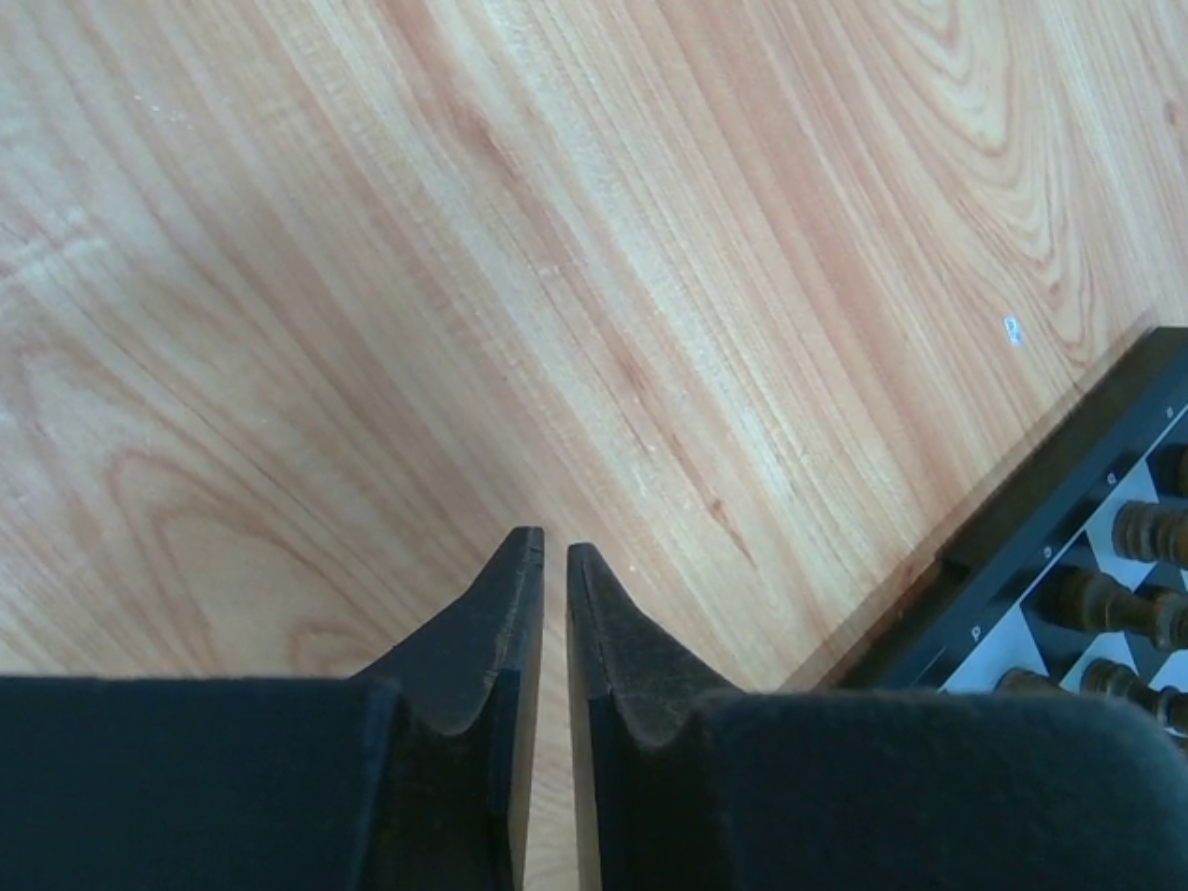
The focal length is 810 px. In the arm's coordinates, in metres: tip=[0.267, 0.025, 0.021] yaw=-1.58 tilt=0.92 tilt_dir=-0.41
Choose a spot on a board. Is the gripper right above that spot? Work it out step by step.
Board: pixel (970, 631)
Going straight down, the gripper lands at: (521, 546)
Offset right in the image ≈ 0.118 m
Offset up in the image ≈ -0.027 m
Image right, in the arm's axes = (cos(yaw), sin(yaw)) = (cos(-1.58), sin(-1.58)) = (-0.009, -1.000)
Image up, in the arm's axes = (-sin(yaw), cos(yaw)) = (1.000, -0.009)
Move = offset right * image right + offset up * image up = 0.118 * (-0.009, -1.000) + (-0.027) * (1.000, -0.009) = (-0.028, -0.118) m
New position = tip + move = (0.267, 0.025) + (-0.028, -0.118) = (0.239, -0.093) m
Length of the move = sqrt((-0.028)^2 + (-0.118)^2) = 0.121 m
Lined up (within 0.02 m)? 0.121 >= 0.02, so no
